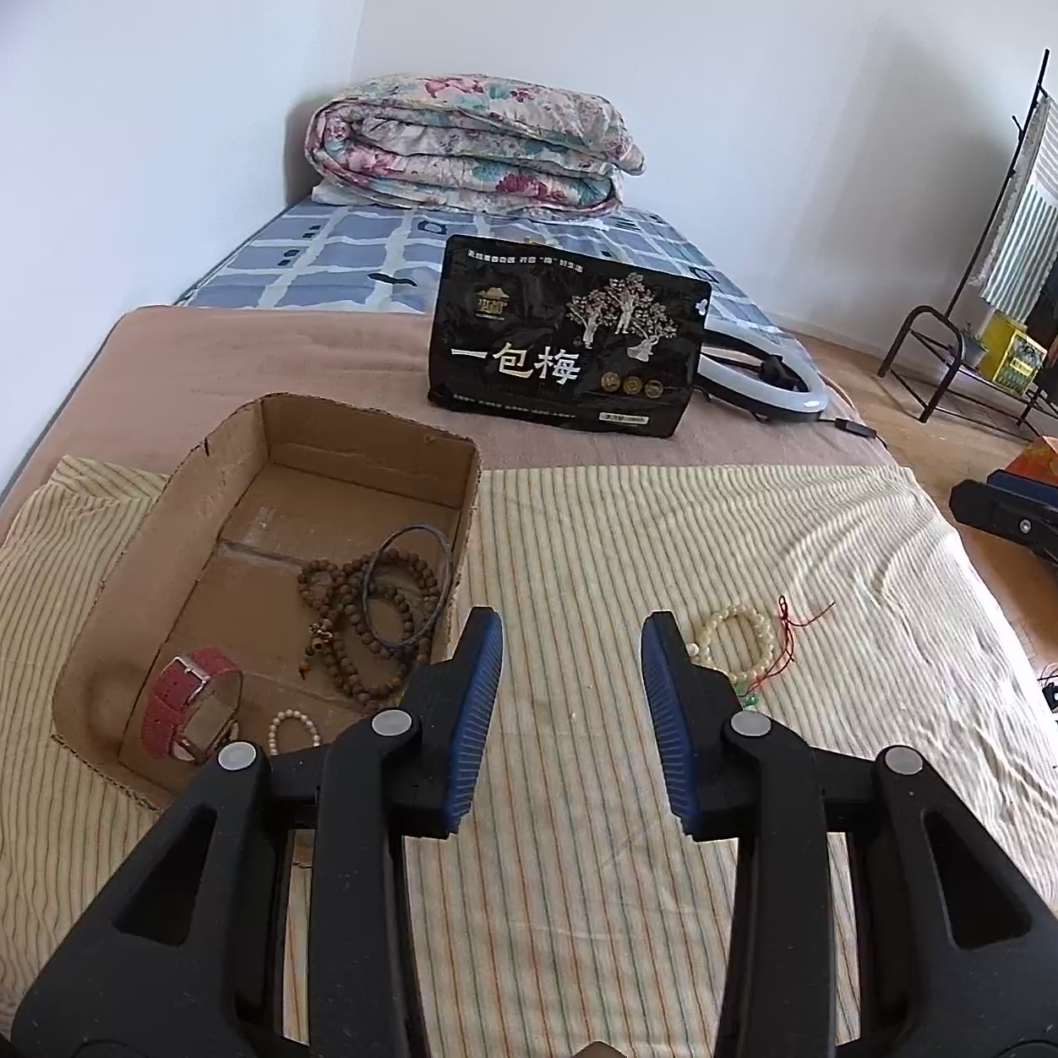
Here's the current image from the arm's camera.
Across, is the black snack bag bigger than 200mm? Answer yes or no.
No.
